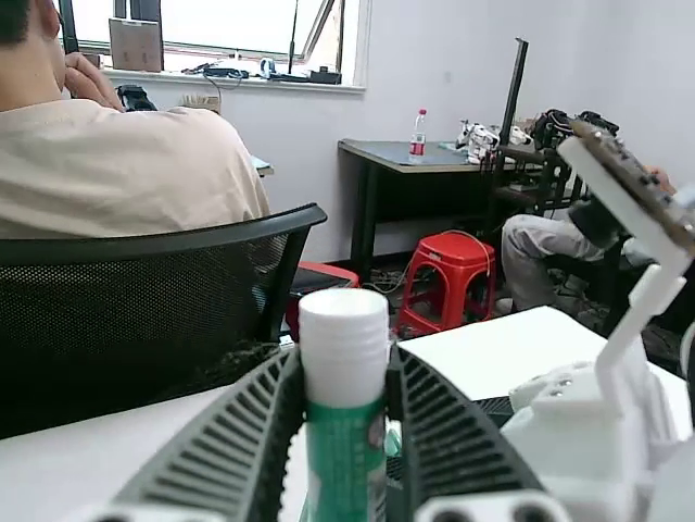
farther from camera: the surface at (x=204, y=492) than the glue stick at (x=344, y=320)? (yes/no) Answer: No.
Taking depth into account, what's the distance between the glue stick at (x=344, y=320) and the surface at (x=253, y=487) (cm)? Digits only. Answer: 4.1
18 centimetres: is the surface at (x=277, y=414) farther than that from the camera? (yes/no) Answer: No.
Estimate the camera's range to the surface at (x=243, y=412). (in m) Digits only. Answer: 0.103
